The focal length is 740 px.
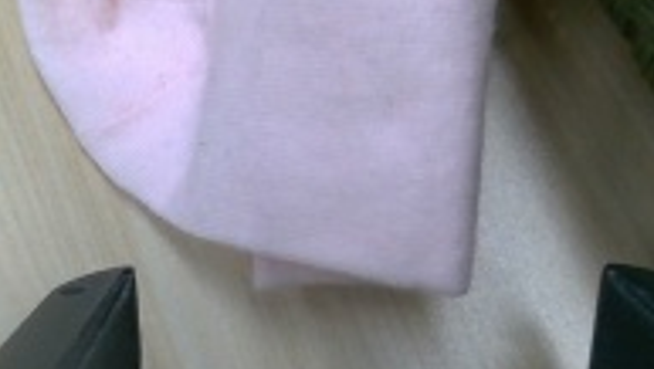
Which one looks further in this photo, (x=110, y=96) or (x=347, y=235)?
(x=110, y=96)

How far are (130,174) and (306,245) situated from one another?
0.145ft

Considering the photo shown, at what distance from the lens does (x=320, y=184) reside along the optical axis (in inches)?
4.48

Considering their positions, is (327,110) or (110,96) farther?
(110,96)

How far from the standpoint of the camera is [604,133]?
140mm

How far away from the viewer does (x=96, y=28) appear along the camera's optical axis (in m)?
0.149

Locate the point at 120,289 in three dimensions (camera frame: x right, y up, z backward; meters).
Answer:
(-0.026, -0.013, -0.092)

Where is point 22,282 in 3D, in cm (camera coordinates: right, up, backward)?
(-5.8, -1.9, -13.8)

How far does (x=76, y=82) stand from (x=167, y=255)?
3.9 centimetres

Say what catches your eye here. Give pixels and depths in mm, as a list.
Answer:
- crumpled pink cloth (296, 32): 113 mm

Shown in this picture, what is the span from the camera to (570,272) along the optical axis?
0.433ft

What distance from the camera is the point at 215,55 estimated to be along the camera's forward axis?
128 mm

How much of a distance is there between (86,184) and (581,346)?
0.097 metres

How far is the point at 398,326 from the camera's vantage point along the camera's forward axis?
13.1 cm

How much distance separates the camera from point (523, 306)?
0.131 meters

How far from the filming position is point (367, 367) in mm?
129

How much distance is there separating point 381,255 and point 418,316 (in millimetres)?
24

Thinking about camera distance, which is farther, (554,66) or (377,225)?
(554,66)
